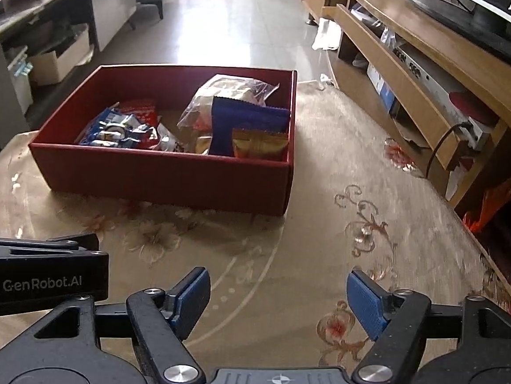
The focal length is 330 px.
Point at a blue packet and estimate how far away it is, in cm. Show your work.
Pixel: (231, 114)
Edge pixels: (212, 125), (287, 130)
Apparent size = sqrt((287 - 212)^2 + (130 - 125)^2) = 75 px
Real size ≈ 6.7 cm
Depth = focal length * real size / apparent size = 330 * 6.7 / 75 = 29.5 cm
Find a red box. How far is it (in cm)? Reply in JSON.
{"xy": [198, 182], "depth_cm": 27.2}
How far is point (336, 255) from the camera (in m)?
0.280
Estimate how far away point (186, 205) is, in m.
0.297
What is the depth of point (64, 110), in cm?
29.8
